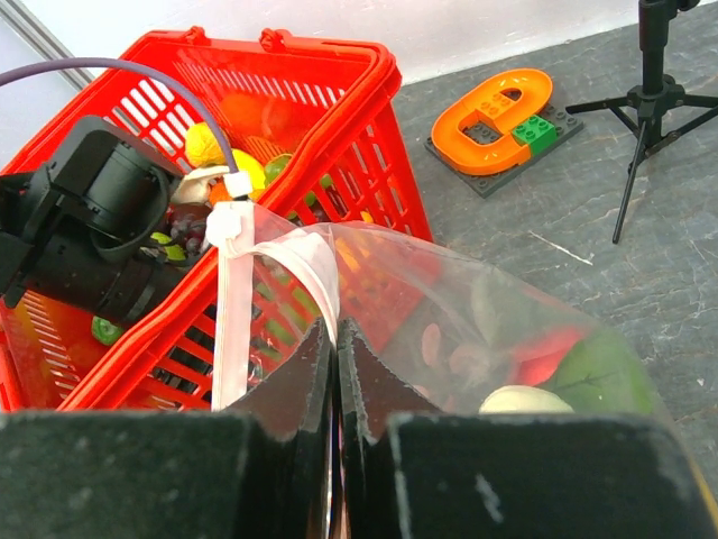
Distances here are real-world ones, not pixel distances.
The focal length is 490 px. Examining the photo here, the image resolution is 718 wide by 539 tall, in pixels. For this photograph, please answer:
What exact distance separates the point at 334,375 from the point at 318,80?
319 mm

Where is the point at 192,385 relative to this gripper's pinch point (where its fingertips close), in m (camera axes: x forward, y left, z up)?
(0.153, 0.098, -0.056)

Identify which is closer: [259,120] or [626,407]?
[626,407]

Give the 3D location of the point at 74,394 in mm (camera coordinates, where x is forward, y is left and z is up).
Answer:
(245, 148, -65)

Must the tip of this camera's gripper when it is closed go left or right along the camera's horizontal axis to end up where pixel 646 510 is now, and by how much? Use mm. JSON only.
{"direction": "right", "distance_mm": 25}

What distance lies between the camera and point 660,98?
0.405m

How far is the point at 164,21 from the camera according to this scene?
0.742 metres

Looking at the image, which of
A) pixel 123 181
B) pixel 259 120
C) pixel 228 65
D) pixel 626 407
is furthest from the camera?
pixel 259 120

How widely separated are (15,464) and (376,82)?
294 mm

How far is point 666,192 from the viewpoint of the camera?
43.5 cm

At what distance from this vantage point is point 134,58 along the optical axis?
0.579m

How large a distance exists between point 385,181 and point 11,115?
0.752 meters

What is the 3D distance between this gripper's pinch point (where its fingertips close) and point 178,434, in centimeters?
11.8

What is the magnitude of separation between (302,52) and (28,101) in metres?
0.687

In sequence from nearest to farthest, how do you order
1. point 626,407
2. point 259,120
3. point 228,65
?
1. point 626,407
2. point 228,65
3. point 259,120

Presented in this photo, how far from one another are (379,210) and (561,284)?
18.3 centimetres

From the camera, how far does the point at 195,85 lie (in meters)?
0.593

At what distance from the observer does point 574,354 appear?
0.351 meters

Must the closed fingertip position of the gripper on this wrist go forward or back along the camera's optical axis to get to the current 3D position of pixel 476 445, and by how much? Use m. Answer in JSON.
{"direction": "back", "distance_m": 0.117}

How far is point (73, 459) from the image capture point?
31 millimetres

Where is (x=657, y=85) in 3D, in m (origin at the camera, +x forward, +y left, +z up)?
(0.402, -0.243, 0.149)

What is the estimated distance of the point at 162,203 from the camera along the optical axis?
0.306 metres

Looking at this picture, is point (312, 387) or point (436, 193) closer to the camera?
point (312, 387)

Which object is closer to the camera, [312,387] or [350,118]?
[312,387]

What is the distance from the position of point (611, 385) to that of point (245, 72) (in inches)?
16.13

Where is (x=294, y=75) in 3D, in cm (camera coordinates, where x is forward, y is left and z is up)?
(39.5, 5.3, 15.9)

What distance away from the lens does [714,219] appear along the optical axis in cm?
40.3
